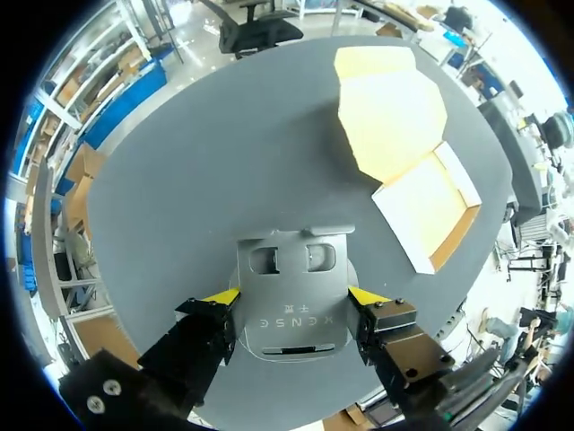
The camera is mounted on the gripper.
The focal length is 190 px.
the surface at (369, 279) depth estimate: 242 mm
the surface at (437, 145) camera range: 249 mm
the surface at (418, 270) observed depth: 236 mm
